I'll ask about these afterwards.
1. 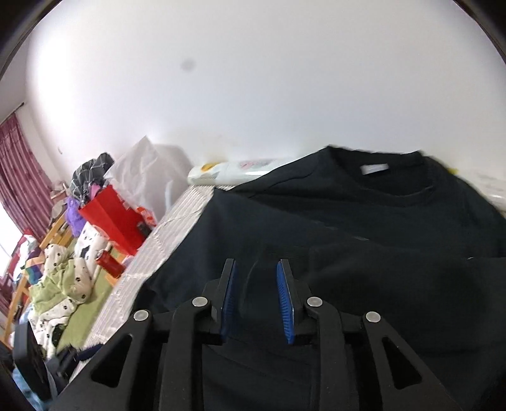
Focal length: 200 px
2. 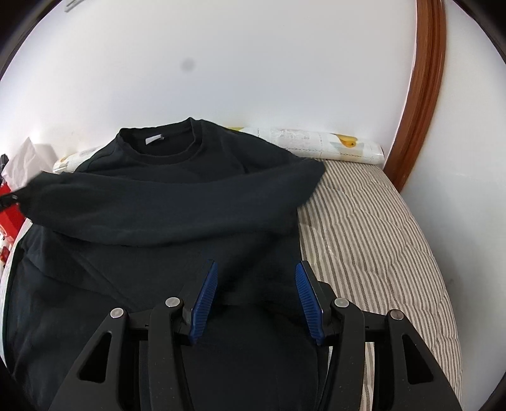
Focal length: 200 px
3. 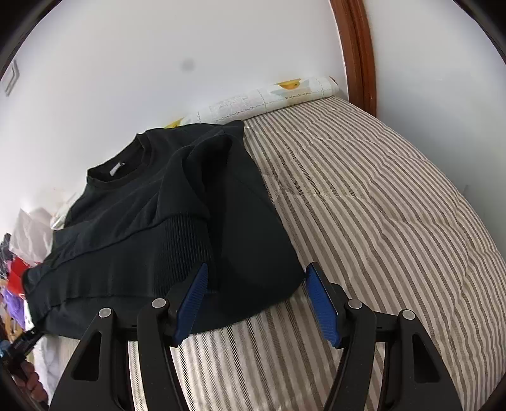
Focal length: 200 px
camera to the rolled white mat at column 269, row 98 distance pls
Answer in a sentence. I'd say 32.3 cm.
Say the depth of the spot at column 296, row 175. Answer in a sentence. Its depth is about 22.1 cm.
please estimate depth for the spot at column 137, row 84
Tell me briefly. Maybe 27.3 cm.
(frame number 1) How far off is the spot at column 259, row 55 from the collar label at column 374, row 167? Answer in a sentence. The distance is about 25.4 cm.
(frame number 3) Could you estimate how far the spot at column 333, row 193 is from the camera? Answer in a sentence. The camera is 19.1 cm from the spot at column 333, row 193.
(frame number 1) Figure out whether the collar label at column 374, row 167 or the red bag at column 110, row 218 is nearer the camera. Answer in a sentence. The collar label is closest.
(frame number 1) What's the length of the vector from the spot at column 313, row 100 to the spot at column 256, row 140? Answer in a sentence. I get 14.0 cm.
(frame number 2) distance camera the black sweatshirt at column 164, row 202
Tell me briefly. Approximately 21.6 cm.
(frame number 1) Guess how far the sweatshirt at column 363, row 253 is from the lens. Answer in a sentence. It's about 20.1 cm away.
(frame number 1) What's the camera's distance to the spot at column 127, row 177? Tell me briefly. Looks like 42.5 cm.
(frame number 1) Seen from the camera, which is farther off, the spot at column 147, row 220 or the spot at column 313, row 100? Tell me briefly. The spot at column 147, row 220, by depth.
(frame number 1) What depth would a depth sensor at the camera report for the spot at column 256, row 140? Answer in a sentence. The spot at column 256, row 140 sits about 36.5 cm away.
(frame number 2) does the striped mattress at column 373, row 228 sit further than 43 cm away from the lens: no
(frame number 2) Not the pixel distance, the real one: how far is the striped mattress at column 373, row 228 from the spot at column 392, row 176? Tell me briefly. Best guess: 30.5 cm.
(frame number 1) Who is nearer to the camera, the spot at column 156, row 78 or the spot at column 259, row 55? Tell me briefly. Should be the spot at column 259, row 55.
